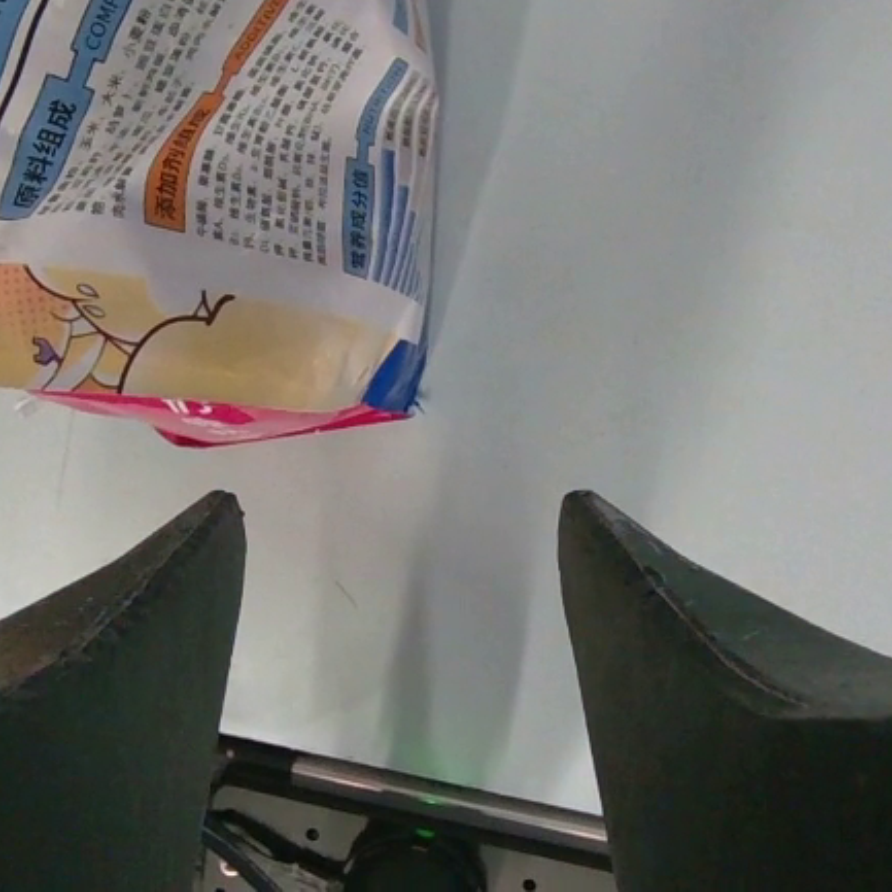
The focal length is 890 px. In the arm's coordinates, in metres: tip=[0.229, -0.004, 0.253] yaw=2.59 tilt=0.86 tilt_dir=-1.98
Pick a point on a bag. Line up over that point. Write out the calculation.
Bag: pixel (3, 145)
Spot straight below the gripper: (501, 417)
Error right in the picture ≈ -0.080 m
Error up in the picture ≈ 0.068 m
Picture right, in the arm's axes = (cos(yaw), sin(yaw)) = (cos(2.59), sin(2.59)) = (-0.852, 0.524)
Picture up, in the arm's axes = (-sin(yaw), cos(yaw)) = (-0.524, -0.852)
Move = error right × picture right + error up × picture up = -0.080 × (-0.852, 0.524) + 0.068 × (-0.524, -0.852) = (0.033, -0.100) m
New position = tip + move = (0.229, -0.004) + (0.033, -0.100) = (0.262, -0.104) m
Distance to move = √(0.033² + (-0.100)²) = 0.105 m
Already lined up (within 0.02 m)? 0.105 ≥ 0.02, so no
